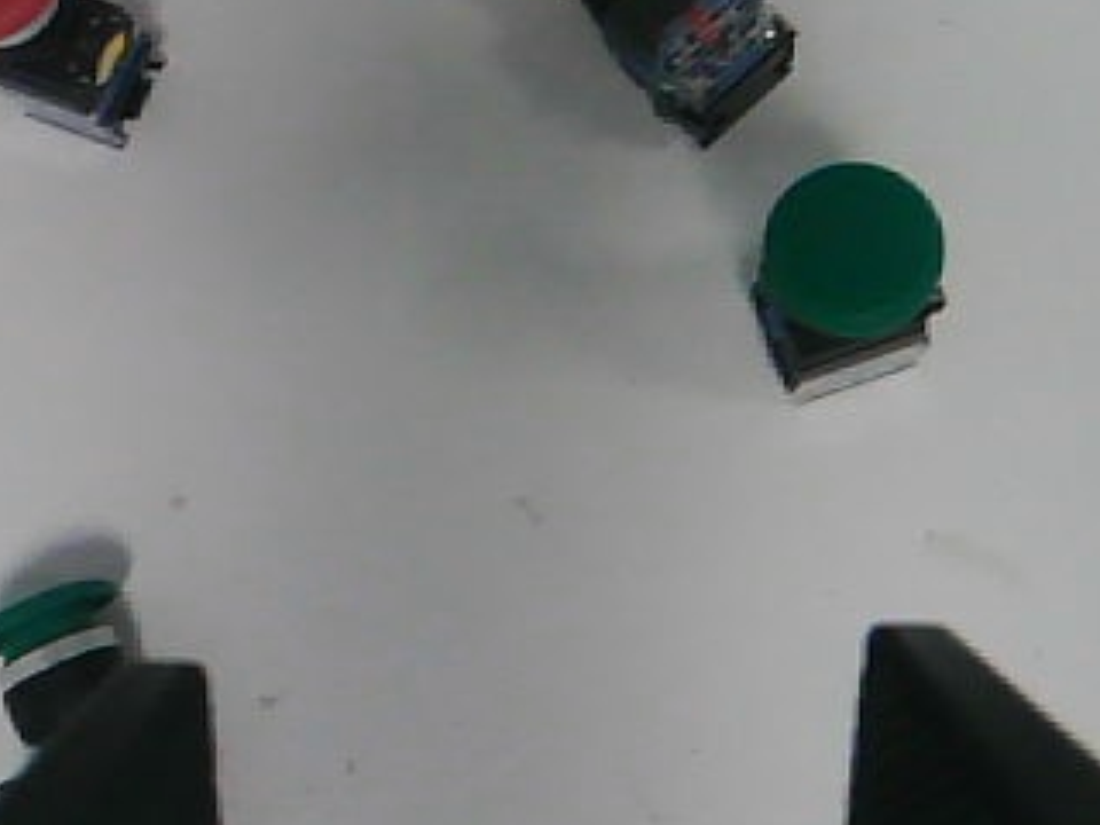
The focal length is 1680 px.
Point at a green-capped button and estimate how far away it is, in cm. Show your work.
Location: (850, 235)
Edge pixels: (766, 228), (940, 271)
Size in the image = √((940 − 766)² + (271 − 228)²) = 179 px
True size ≈ 3.8 cm
Distance from the camera = focal length × true size ÷ size in the image = 1680 × 3.8 ÷ 179 = 35.7 cm
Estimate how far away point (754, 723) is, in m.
0.41
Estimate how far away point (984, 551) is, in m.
0.42
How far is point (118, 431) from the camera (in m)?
0.45
